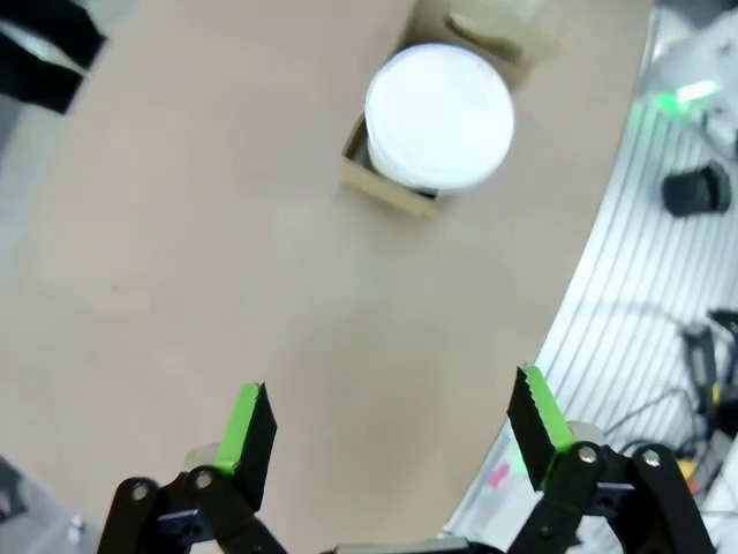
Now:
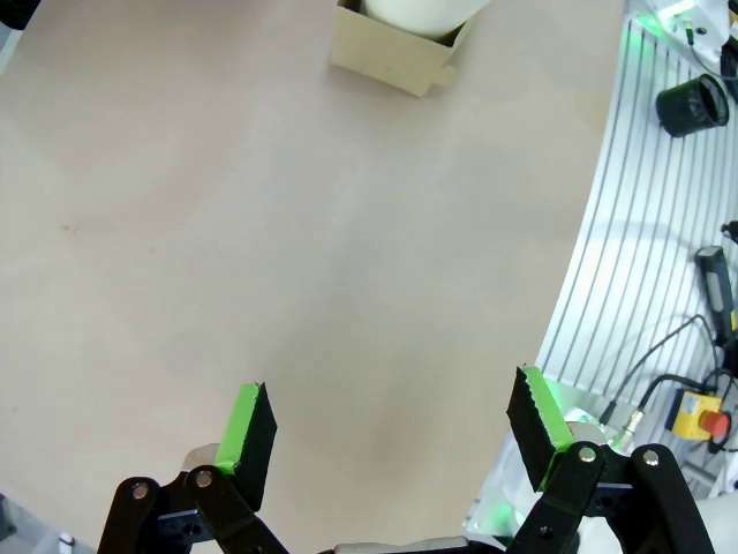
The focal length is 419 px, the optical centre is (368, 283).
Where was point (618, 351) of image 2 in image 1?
[595, 415]
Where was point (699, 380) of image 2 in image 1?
[676, 444]
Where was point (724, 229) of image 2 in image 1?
[708, 313]
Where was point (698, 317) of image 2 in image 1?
[679, 390]
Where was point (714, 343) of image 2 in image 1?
[694, 412]
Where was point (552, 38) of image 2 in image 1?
[553, 143]
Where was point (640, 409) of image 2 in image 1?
hidden
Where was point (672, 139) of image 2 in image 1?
[674, 220]
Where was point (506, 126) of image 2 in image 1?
[497, 230]
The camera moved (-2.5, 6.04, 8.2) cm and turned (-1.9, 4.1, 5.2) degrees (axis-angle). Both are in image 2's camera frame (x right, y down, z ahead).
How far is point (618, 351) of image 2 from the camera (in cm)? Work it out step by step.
Match in image 1: (595, 415)
Lens distortion: too large to triangulate
Estimated depth: about 52.0 cm
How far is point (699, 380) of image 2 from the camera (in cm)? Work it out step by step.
Match in image 1: (676, 444)
Lens distortion: too large to triangulate
Estimated depth: about 54.6 cm
